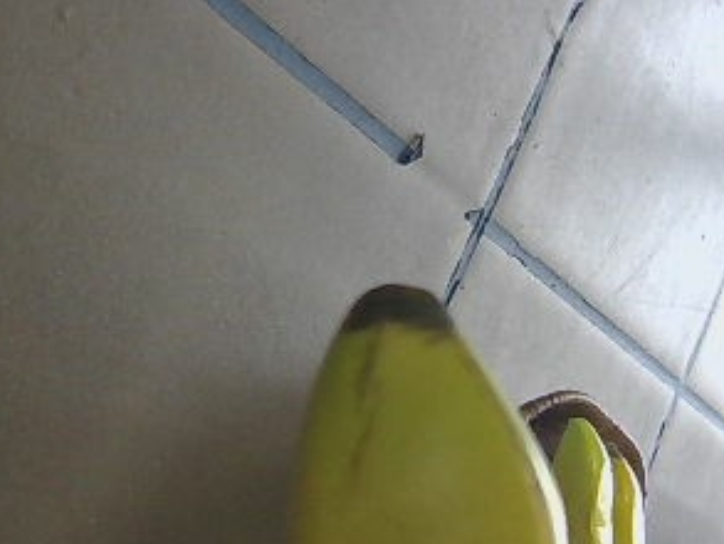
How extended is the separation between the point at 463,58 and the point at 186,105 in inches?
7.50

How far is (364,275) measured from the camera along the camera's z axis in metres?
0.576

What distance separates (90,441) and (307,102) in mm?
169

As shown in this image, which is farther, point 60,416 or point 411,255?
point 411,255

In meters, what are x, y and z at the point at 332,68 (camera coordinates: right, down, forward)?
(-0.013, -0.091, 0.508)

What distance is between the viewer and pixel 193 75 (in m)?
0.445

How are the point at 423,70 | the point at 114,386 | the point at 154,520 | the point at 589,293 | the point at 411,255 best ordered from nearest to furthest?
1. the point at 114,386
2. the point at 154,520
3. the point at 423,70
4. the point at 411,255
5. the point at 589,293

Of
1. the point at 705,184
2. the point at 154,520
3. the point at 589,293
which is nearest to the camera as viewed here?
the point at 154,520

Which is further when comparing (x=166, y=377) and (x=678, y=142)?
(x=678, y=142)

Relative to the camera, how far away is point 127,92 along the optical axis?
42.2 cm

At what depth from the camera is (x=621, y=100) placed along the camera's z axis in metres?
0.742

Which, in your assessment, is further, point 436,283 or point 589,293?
point 589,293

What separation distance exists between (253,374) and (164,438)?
2.12 inches

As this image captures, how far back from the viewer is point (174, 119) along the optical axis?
44.4 cm

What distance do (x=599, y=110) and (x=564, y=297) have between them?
0.125m

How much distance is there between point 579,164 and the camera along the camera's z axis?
0.720 m

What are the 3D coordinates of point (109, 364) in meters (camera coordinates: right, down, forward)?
(-0.100, 0.036, 0.458)

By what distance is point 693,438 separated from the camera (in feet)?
3.392

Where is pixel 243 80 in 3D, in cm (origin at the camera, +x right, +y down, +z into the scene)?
(-4.9, -7.9, 46.8)

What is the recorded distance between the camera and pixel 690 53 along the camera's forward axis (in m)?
0.804

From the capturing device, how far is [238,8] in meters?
0.452

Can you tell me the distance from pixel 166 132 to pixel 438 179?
7.77 inches

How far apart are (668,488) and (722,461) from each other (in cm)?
12.6
